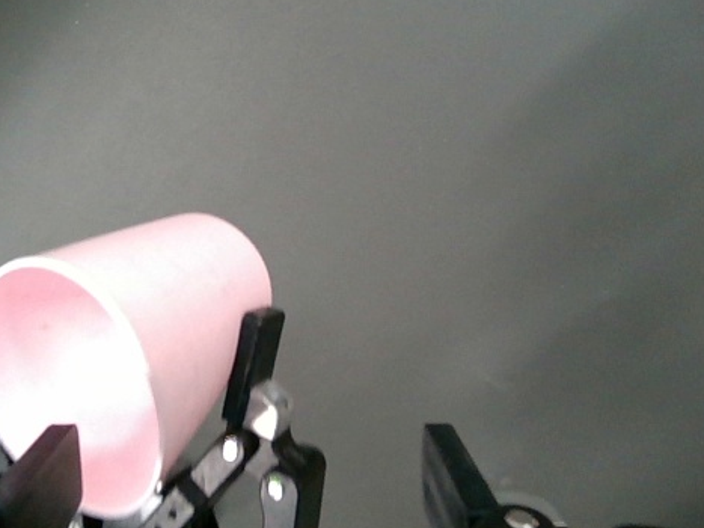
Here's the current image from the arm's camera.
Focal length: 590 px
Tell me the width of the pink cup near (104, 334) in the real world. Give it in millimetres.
76 millimetres
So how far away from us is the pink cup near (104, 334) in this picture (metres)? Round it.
0.21 metres
